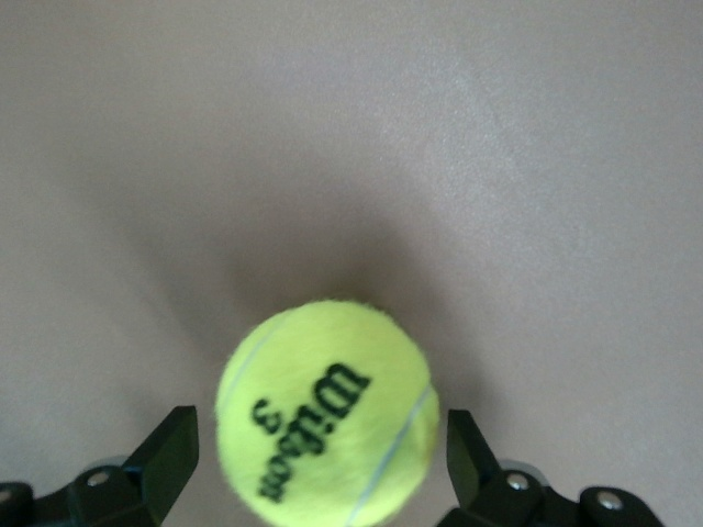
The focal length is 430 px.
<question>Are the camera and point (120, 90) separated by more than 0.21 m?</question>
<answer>no</answer>
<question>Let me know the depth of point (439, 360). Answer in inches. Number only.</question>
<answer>6.4</answer>
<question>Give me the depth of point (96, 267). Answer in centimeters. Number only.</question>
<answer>16.8</answer>
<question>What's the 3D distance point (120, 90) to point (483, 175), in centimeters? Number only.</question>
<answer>13.7</answer>
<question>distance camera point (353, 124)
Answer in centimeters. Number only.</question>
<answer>15.2</answer>
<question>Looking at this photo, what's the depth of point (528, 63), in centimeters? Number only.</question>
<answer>14.5</answer>
